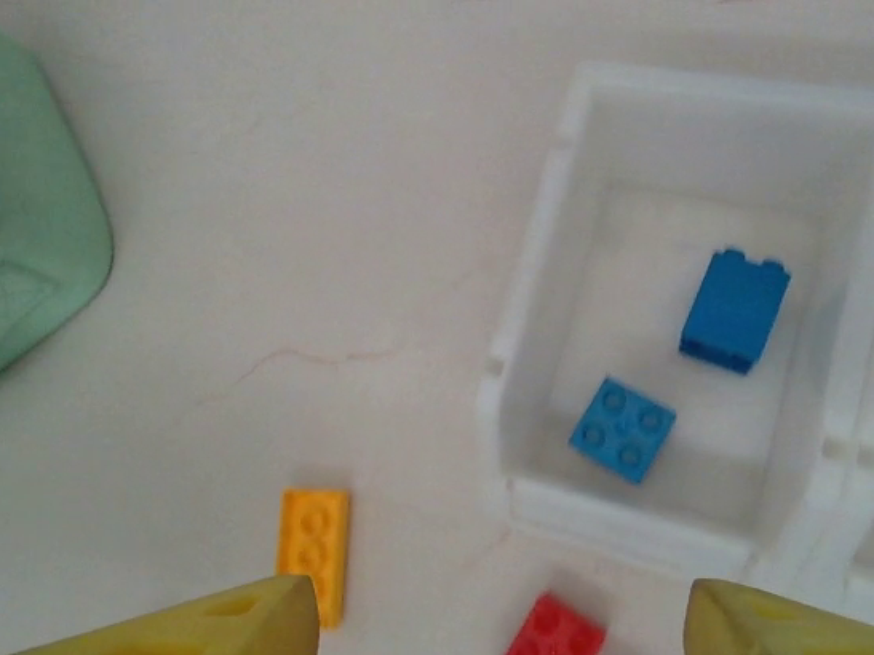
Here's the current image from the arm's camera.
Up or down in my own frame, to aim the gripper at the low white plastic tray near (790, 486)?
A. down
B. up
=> A.
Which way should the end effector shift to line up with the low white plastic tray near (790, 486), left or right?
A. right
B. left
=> A.
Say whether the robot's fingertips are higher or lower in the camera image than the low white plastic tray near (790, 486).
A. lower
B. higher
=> A.
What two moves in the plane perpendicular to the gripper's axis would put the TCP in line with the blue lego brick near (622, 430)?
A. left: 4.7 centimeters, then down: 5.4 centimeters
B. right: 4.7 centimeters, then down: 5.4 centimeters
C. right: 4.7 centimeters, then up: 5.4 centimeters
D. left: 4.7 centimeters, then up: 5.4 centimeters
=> B.
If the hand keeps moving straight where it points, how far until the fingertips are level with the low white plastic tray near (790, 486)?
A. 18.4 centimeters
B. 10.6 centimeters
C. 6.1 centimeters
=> B.
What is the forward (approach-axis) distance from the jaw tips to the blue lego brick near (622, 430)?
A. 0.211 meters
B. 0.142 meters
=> B.
